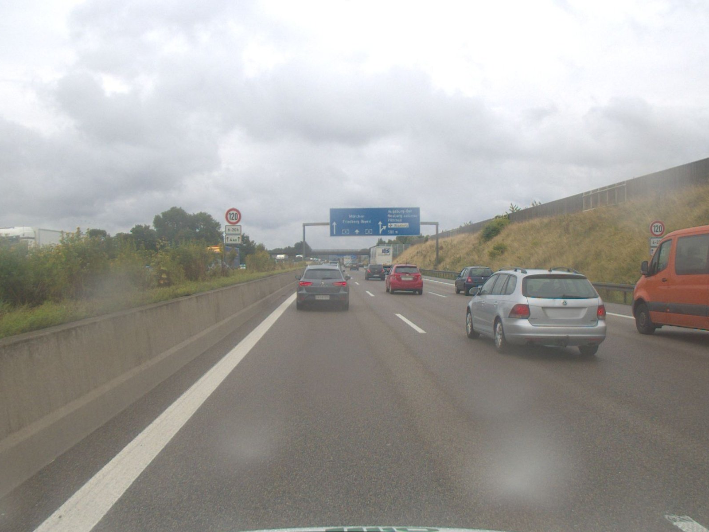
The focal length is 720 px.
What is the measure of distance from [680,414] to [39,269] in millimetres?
8264

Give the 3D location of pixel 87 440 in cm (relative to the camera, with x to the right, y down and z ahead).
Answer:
(-227, 141, 607)

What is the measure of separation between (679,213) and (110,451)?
149ft

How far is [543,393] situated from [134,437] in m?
4.97

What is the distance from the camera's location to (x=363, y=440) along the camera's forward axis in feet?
20.4

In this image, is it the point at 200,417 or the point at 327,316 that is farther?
the point at 327,316

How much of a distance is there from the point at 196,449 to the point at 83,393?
3.79 feet

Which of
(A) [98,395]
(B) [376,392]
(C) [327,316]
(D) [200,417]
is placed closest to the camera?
(A) [98,395]

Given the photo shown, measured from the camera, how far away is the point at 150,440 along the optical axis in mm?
6137

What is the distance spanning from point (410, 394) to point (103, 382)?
11.4 ft

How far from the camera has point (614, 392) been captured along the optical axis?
8.91m

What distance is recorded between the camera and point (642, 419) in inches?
286

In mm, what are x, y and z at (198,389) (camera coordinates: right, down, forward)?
(-1887, 1426, 8618)

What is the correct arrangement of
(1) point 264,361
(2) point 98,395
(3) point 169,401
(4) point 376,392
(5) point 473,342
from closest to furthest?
(2) point 98,395
(3) point 169,401
(4) point 376,392
(1) point 264,361
(5) point 473,342

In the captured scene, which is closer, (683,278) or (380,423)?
(380,423)

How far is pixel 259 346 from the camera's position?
43.1 feet

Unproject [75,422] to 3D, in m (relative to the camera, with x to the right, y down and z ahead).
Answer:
(-2.29, 1.23, 5.84)

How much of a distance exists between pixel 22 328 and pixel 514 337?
8.32 metres

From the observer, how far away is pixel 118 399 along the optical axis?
7.05 m

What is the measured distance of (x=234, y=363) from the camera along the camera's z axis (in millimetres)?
10878

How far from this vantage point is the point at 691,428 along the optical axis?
22.7 ft

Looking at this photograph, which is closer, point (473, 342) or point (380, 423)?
point (380, 423)

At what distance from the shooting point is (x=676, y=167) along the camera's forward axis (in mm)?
52884
